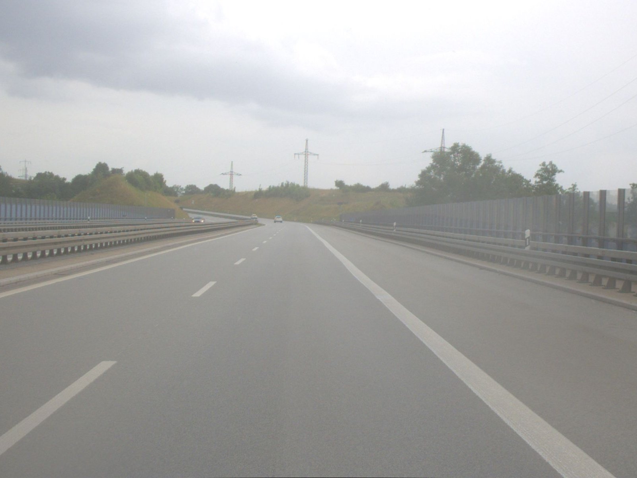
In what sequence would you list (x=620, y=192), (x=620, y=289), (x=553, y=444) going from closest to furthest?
(x=553, y=444) → (x=620, y=289) → (x=620, y=192)

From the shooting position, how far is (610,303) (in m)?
24.6

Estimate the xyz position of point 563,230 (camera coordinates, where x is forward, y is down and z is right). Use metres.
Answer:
(41.98, -0.26, 7.56)

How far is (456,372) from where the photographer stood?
1371cm

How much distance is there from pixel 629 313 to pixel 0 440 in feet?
48.6

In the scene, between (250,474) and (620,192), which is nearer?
(250,474)

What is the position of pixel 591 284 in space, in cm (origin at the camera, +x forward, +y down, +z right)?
(2990, 99, 598)

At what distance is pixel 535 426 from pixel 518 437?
613 millimetres

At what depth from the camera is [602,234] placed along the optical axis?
1423 inches

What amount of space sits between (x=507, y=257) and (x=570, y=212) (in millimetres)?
4275

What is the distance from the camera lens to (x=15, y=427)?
9.74 meters

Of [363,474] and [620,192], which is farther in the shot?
[620,192]

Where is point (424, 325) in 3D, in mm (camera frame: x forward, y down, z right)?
(19223, 1212, 1487)

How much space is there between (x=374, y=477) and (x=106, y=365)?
6.36m

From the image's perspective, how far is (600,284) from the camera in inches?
1172

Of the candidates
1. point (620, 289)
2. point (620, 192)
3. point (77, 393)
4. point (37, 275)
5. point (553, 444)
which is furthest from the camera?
point (620, 192)

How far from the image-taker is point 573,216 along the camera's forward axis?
133ft

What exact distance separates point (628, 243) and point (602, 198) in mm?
4110

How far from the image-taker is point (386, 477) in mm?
8094

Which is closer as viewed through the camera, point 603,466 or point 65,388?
point 603,466

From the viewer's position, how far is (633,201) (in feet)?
107

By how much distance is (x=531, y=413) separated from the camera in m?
10.8

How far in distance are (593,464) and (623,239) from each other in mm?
25736
